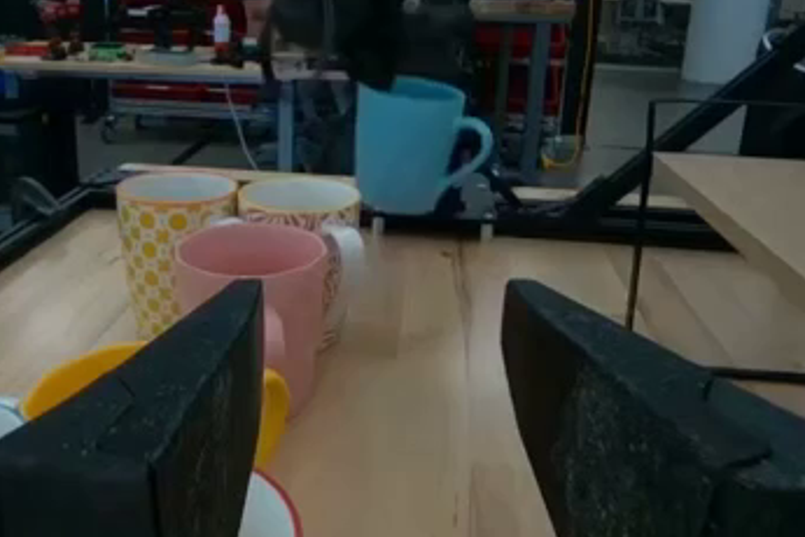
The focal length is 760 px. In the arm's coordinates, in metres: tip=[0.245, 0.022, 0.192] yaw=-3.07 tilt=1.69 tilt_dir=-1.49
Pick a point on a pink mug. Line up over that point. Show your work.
Pink mug: pixel (236, 250)
Spot straight below the gripper: below the image
Offset right in the image ≈ -0.065 m
Offset up in the image ≈ 0.354 m
Image right, in the arm's axes = (cos(yaw), sin(yaw)) = (cos(-3.07), sin(-3.07)) = (-0.997, -0.072)
Image up, in the arm's axes = (-sin(yaw), cos(yaw)) = (0.072, -0.997)
Move = offset right · image right + offset up · image up = -0.065 · (-0.997, -0.072) + 0.354 · (0.072, -0.997) = (0.090, -0.348) m
Goal = tip + move = (0.245, 0.022) + (0.090, -0.348) = (0.335, -0.326) m
Length of the move = √(0.090² + (-0.348)²) = 0.359 m
Lined up already (within 0.02 m)? 0.359 ≥ 0.02, so no
